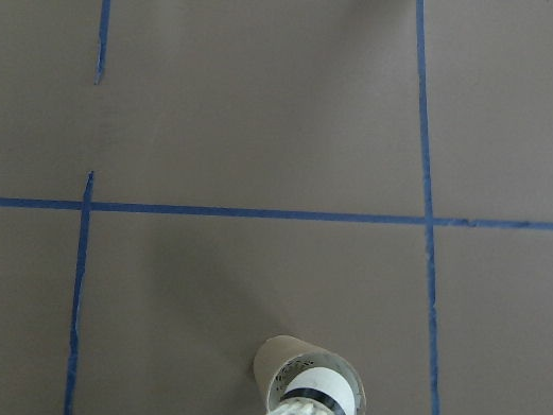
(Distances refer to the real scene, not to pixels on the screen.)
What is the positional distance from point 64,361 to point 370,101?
0.396 m

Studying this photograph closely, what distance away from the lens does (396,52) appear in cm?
53.9

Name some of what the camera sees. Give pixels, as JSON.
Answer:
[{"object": "cork", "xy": [323, 394]}]

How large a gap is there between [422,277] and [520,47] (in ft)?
0.953

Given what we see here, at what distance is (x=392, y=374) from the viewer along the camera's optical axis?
1.559 feet

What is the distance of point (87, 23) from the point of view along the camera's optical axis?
20.54 inches

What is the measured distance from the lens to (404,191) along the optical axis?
0.510m

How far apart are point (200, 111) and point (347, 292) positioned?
0.235 metres

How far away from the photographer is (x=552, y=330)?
0.489 m

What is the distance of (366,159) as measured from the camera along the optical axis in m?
0.513

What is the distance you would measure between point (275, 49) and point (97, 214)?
24.9cm

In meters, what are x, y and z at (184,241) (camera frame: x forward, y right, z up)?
(0.496, -0.091, -0.034)

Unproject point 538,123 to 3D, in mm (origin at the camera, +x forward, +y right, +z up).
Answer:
(545, 289, 93)

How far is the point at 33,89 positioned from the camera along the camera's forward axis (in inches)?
19.96

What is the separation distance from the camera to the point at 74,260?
48.6 cm
